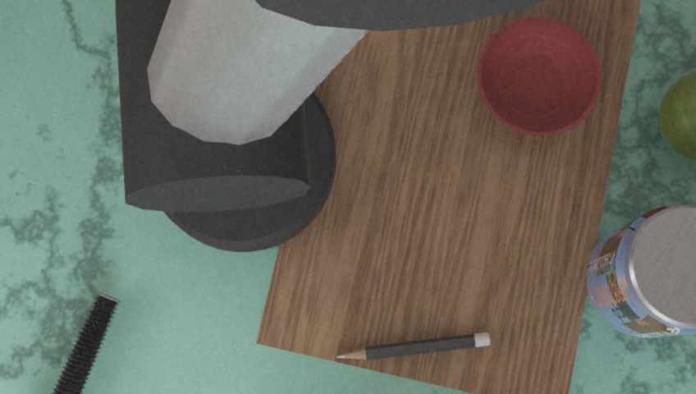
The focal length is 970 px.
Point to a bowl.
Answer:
[538,76]

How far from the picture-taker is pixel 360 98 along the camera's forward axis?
717 mm

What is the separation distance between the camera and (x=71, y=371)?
663 millimetres

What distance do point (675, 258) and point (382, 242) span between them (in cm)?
20.5

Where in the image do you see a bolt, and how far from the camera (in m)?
(87, 345), 0.667 m

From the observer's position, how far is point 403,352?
2.216 feet

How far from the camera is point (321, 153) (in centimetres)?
67.4

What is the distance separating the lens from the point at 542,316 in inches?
27.09

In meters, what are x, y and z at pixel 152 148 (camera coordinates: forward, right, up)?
(0.495, -0.100, 0.024)

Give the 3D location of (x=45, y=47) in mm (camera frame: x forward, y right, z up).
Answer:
(727, -227, 112)

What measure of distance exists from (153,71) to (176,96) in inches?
1.22

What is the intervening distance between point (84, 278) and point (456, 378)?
0.901 ft

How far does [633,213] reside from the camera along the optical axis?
0.703 meters

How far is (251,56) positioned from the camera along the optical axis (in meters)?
0.371

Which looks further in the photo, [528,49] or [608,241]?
[528,49]

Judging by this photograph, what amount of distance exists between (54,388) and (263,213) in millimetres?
187

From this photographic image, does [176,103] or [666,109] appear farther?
[666,109]

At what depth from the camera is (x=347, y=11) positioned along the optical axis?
0.911 ft

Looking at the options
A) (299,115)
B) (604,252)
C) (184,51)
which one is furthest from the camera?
(604,252)

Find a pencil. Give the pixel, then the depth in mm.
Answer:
[420, 346], 676 mm
